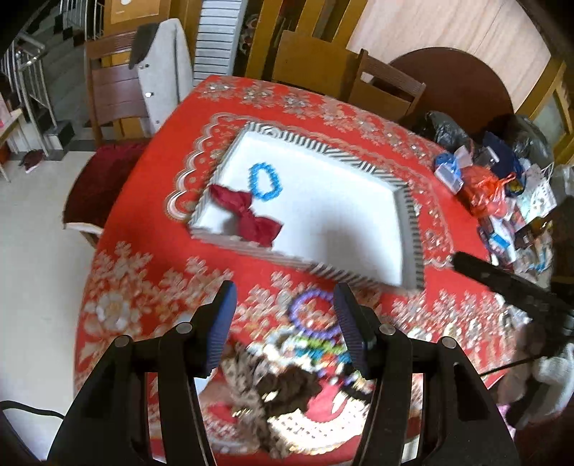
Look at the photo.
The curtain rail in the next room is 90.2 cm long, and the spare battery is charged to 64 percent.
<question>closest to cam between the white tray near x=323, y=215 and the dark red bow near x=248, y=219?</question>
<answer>the dark red bow</answer>
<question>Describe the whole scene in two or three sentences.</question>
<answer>A table covered in a red and white patterned cloth stands in a room with wooden chairs around it. A white tray on it holds a blue loop and a dark red bow, while more colourful loops and dark fabric pieces lie in front of it. Bags and other items are piled at the right, and dark gripper parts show at the bottom and right edges.</answer>
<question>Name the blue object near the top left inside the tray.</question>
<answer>A blue hair tie</answer>
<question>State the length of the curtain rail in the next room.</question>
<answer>The curtain rail in the next room is 90.2 cm long.</answer>
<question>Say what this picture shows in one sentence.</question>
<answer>A table with a red patterned covering holds a shallow white tray and a scatter of small fabric and hair accessories, with dark gripper fingers at the bottom edge.</answer>
